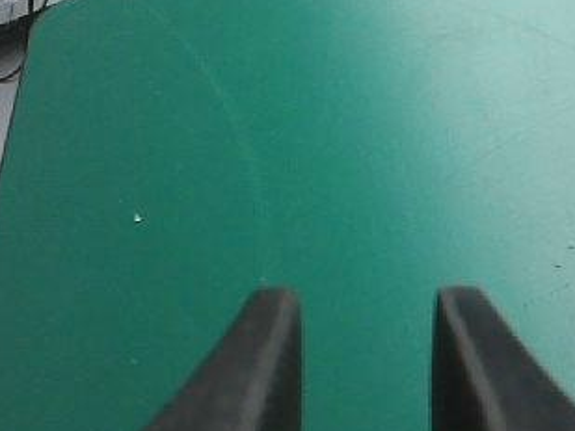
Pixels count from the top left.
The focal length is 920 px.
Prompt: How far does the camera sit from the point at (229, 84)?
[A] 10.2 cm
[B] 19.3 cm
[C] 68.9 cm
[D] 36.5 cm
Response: [C] 68.9 cm

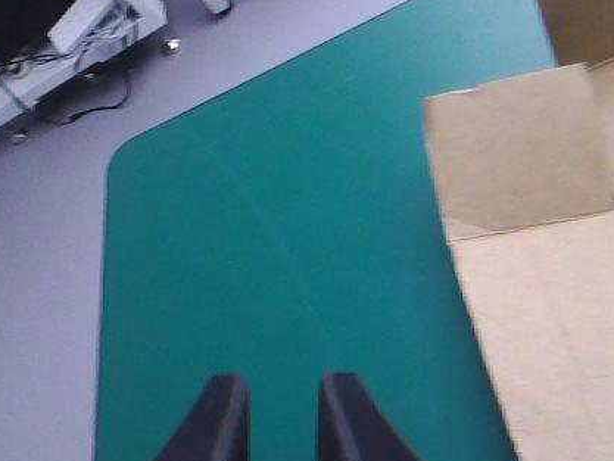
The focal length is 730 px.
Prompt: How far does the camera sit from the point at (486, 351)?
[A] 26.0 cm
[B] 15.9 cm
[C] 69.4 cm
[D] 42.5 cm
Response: [D] 42.5 cm

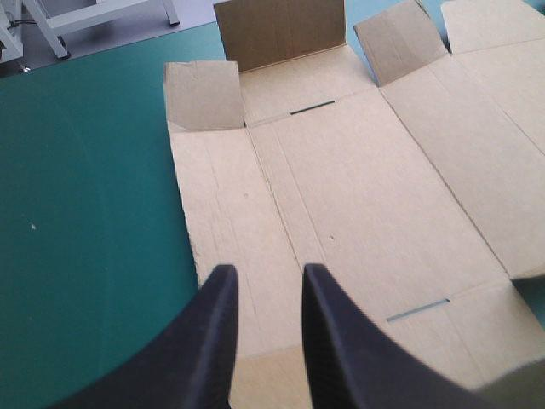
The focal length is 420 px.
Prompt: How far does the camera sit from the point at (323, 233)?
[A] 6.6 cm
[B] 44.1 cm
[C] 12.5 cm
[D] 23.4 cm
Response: [B] 44.1 cm

